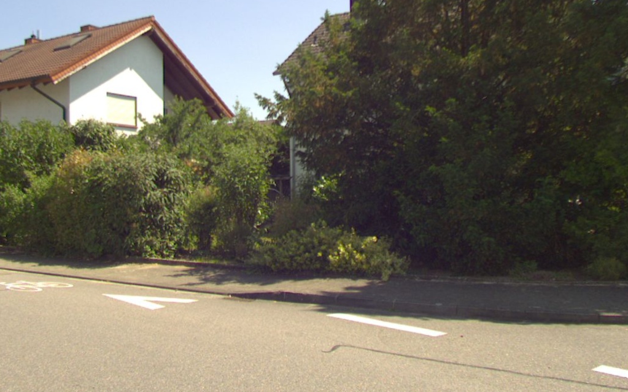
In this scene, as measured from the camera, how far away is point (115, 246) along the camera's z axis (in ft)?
41.6

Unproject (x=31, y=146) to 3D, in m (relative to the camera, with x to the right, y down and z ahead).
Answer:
(-7.46, -1.25, 15.34)

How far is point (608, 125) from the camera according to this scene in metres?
10.7

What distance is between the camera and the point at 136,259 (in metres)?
12.4

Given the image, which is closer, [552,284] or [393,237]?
[552,284]

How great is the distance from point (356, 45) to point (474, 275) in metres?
6.30

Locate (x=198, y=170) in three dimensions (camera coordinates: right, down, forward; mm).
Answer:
(-4332, -916, 22598)

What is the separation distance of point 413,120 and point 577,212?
3.03m

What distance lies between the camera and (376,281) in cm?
980

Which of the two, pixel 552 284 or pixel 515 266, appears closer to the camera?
pixel 552 284

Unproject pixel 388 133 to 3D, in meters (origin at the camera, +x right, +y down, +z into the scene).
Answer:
(1.53, -1.29, 13.12)

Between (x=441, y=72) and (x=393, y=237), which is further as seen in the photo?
(x=393, y=237)

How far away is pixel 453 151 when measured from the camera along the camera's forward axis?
33.8 ft

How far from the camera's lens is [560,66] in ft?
35.2

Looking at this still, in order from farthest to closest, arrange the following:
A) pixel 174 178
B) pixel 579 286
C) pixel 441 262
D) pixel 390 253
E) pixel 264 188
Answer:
pixel 264 188 > pixel 174 178 > pixel 441 262 > pixel 390 253 > pixel 579 286

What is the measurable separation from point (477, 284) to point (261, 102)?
4997 millimetres

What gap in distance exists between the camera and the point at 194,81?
27.2 meters

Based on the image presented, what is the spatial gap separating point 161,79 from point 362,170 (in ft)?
53.2

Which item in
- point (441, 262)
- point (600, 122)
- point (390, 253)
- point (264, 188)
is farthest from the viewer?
point (264, 188)

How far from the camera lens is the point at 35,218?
44.4ft

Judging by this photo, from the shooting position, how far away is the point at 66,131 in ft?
58.3

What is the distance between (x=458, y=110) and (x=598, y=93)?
6.65 ft

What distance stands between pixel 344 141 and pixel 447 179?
3.07 m
